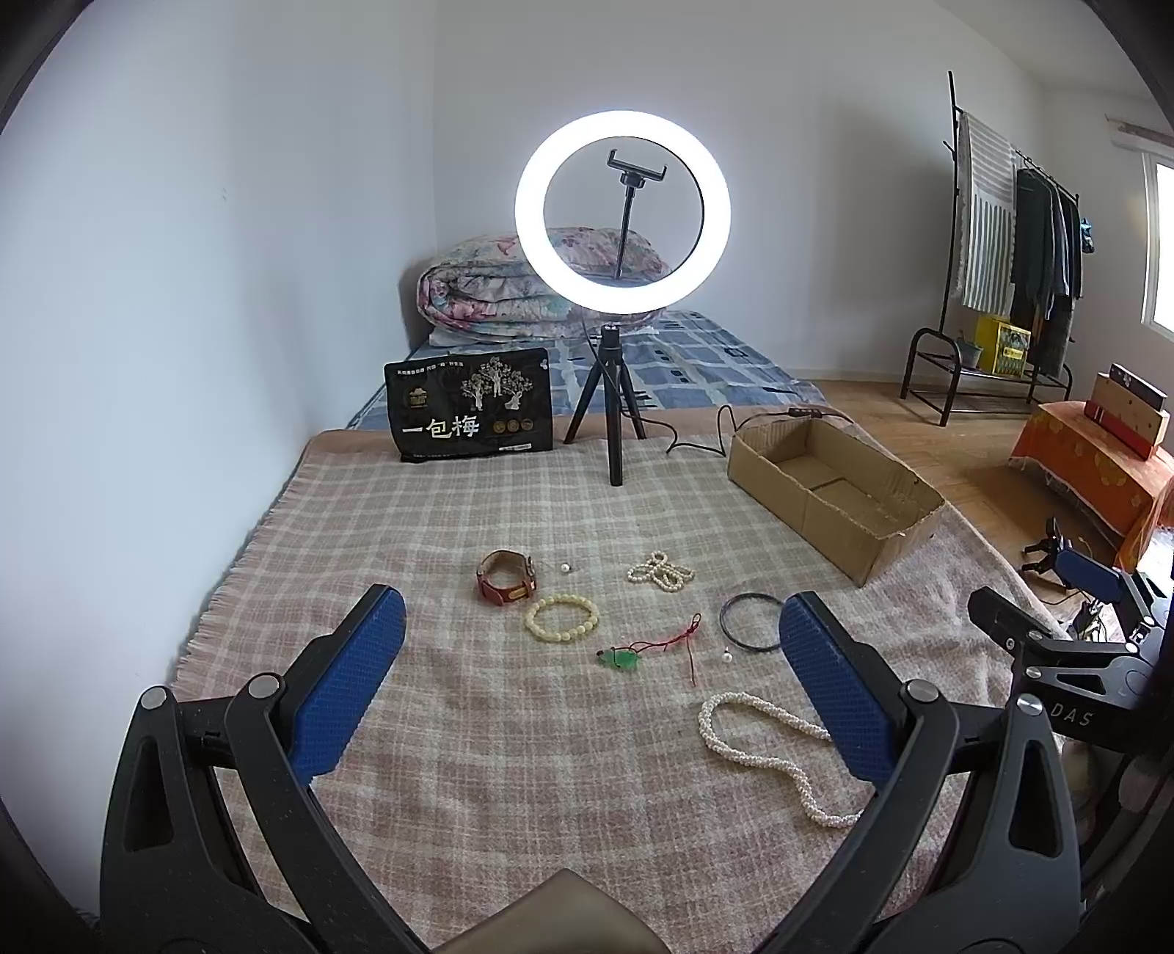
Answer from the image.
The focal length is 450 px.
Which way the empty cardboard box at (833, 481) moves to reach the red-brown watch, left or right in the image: left.
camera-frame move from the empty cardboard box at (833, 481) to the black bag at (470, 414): 0.51 m left, 0.09 m up and 0.05 m forward
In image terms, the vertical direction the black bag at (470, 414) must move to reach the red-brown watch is down.
